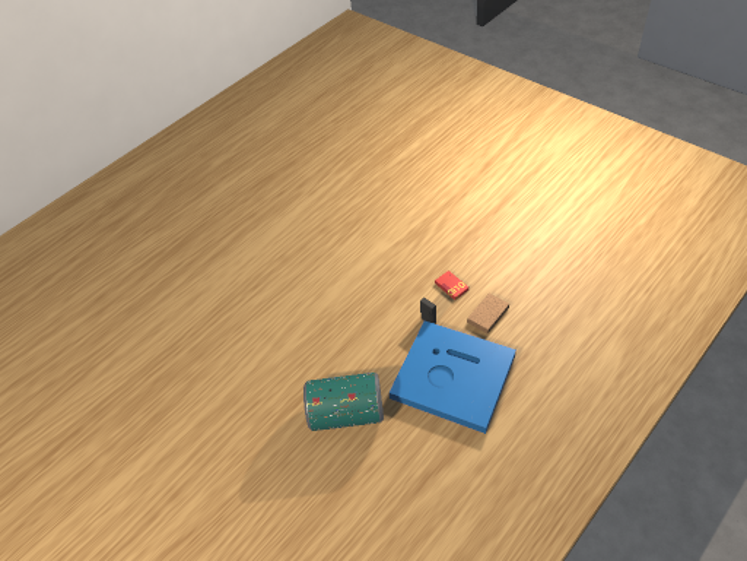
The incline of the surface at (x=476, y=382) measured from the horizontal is 0 degrees.
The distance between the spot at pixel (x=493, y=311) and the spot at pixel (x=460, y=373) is 5.2 inches.
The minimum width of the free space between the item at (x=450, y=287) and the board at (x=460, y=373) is 2.7 inches.
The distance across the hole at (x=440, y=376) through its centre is 1.6 inches.
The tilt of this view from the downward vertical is 39 degrees.
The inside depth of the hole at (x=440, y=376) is 0.2 inches.
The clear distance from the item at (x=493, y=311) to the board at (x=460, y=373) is 0.9 inches.
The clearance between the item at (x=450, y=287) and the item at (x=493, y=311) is 1.4 inches.
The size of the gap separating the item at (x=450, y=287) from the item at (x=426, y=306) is 2.2 inches.
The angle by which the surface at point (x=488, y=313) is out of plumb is 89 degrees.
